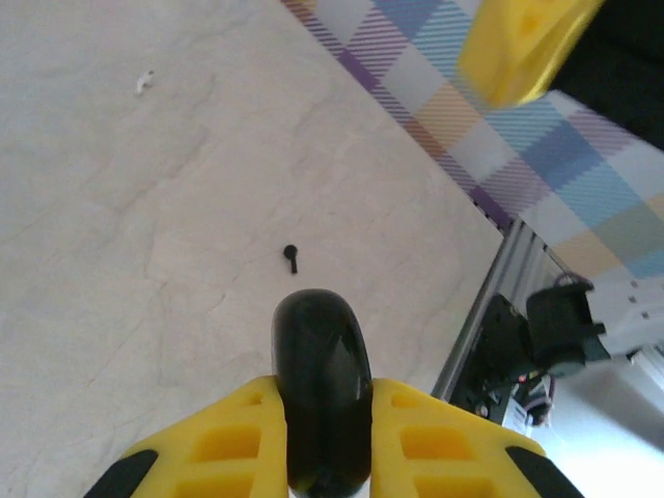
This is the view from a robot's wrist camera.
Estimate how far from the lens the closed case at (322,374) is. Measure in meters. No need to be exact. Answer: 0.08
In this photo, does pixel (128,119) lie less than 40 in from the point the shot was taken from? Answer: Yes.
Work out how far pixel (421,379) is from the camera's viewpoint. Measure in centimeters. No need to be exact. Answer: 46
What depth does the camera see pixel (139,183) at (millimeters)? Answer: 399
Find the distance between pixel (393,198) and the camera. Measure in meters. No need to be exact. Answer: 0.59
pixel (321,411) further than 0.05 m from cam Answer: Yes.
